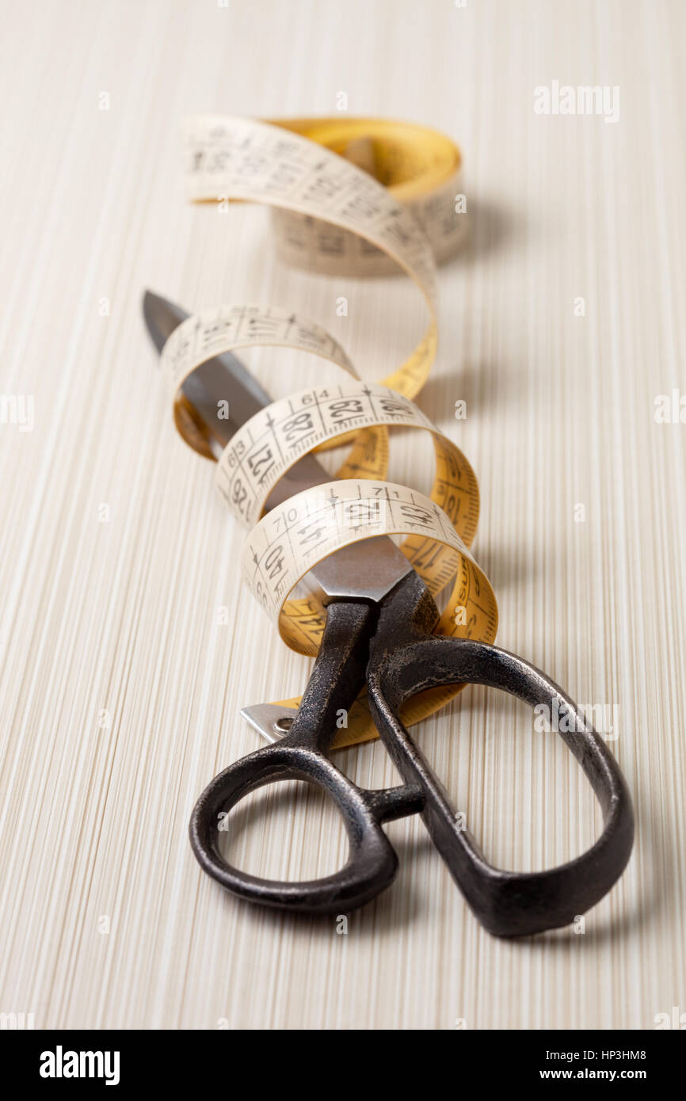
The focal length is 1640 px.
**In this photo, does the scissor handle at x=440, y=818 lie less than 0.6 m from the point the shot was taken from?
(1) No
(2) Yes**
2

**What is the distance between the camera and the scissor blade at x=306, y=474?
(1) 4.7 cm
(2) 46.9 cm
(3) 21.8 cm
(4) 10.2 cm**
2

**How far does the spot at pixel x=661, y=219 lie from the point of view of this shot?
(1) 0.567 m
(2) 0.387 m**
1

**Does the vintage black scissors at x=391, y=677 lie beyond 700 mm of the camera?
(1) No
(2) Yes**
1

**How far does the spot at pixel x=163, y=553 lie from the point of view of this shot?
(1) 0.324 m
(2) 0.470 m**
2

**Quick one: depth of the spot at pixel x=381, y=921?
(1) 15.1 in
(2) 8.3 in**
1

